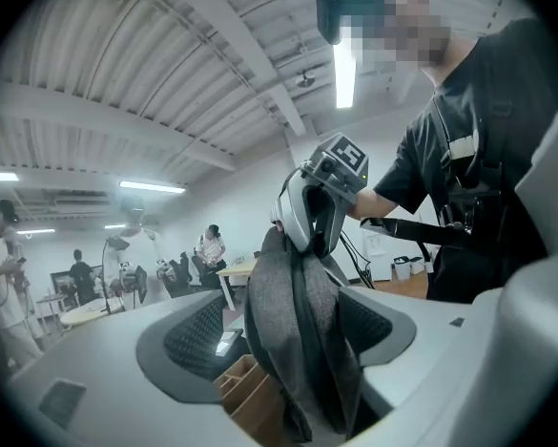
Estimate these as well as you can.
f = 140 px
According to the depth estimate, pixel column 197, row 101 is 1.32 m from the camera.
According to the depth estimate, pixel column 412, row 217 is 1.76 m from the camera.
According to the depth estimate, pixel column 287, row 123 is 2.26 m from the camera.
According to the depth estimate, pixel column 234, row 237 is 3.05 m from the camera.
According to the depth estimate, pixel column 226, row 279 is 2.19 m from the camera.
